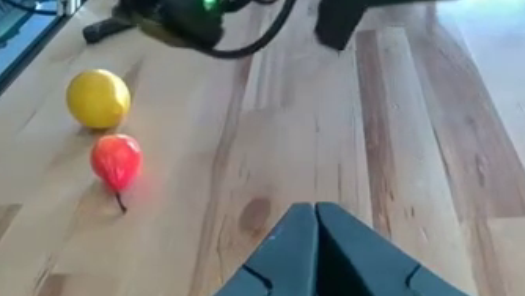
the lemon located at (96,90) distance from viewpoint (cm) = 36.6
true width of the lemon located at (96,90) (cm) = 4.5
